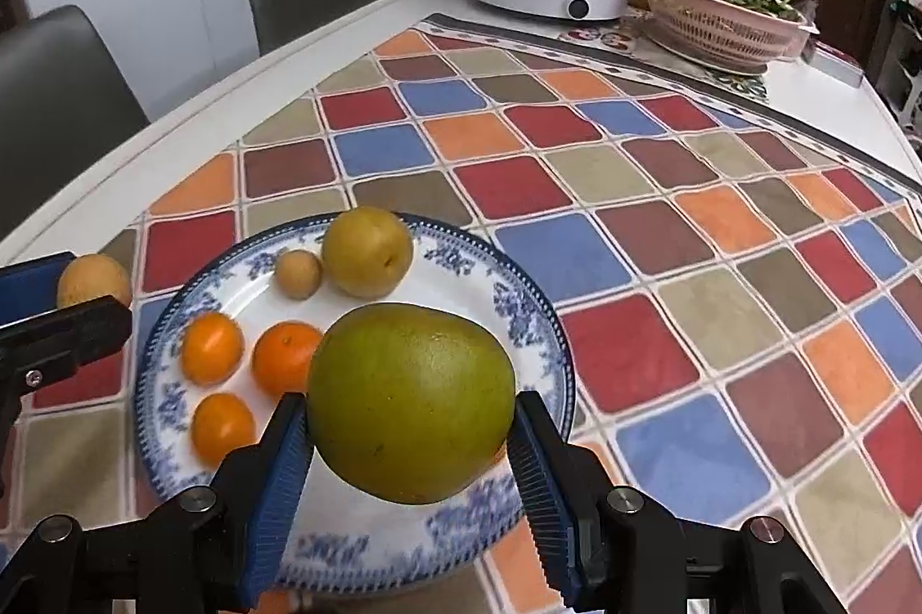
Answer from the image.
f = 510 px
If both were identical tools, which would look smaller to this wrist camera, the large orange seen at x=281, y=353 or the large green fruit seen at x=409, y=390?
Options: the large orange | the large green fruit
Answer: the large orange
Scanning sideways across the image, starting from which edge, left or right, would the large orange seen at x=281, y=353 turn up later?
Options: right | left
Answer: right
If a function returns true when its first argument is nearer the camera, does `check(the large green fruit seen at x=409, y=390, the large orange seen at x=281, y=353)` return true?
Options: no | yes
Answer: yes
